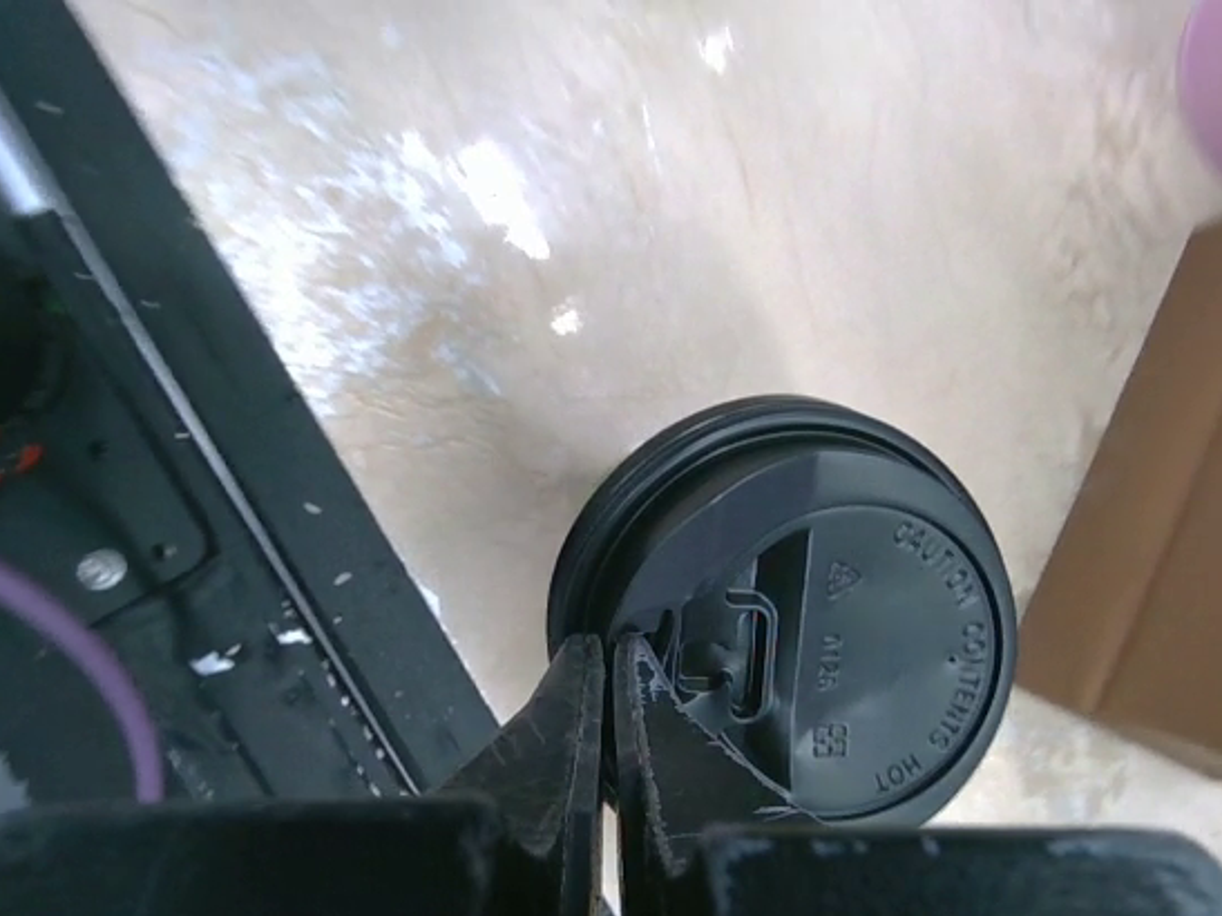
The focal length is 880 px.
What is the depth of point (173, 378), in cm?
31.5
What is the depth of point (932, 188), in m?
0.348
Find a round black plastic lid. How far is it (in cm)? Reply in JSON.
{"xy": [812, 579], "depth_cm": 13.9}
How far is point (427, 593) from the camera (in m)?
0.324
